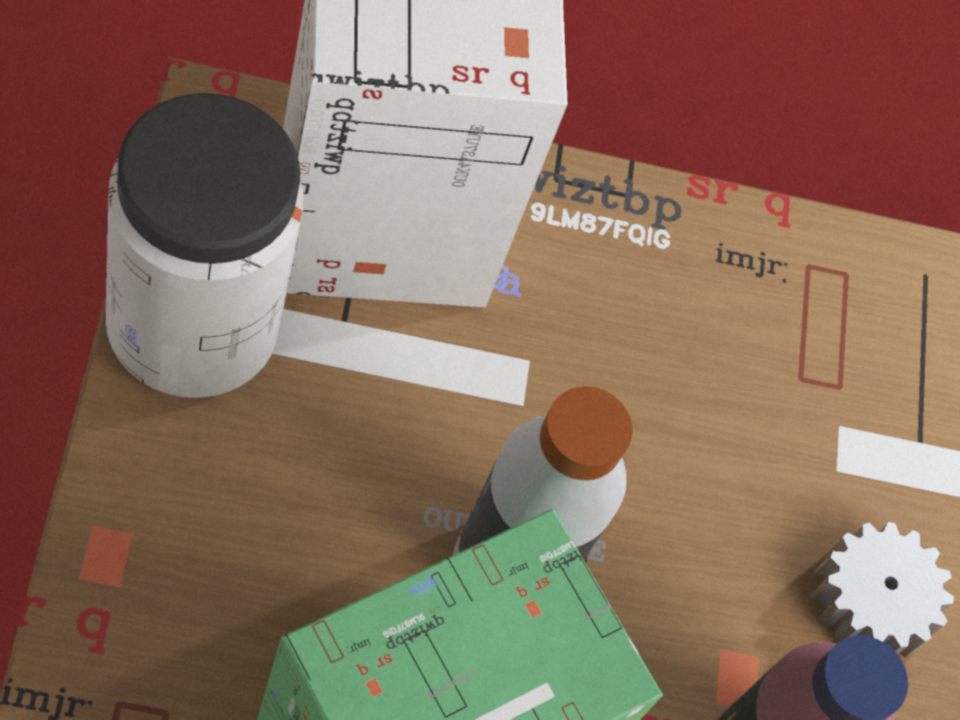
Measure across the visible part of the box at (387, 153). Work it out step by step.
Physical span ≈ 9.3 cm
Edges: (297, 153), (546, 153)
Span in pixels = 546 - 297 = 249 px
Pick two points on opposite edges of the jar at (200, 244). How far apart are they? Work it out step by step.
Physical span ≈ 6.9 cm
Edges: (108, 243), (294, 247)
Span in pixels = √((294 - 108)² + (247 - 243)²) = 186 px
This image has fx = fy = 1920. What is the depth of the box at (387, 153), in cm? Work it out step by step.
Distance = focal length · physical span / span in pixels = 1920 · 9.3 / 249 = 71.7 cm
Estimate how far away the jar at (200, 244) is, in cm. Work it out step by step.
Distance = focal length · physical span / span in pixels = 1920 · 6.9 / 186 = 71.2 cm
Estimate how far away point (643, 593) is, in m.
0.787
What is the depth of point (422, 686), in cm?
58.4
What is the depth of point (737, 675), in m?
0.779
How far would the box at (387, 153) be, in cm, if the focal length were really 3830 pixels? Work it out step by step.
Distance = focal length · physical span / span in pixels = 3830 · 9.3 / 249 = 143.0 cm
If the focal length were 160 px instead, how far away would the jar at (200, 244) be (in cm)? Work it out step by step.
Distance = focal length · physical span / span in pixels = 160 · 6.9 / 186 = 5.9 cm
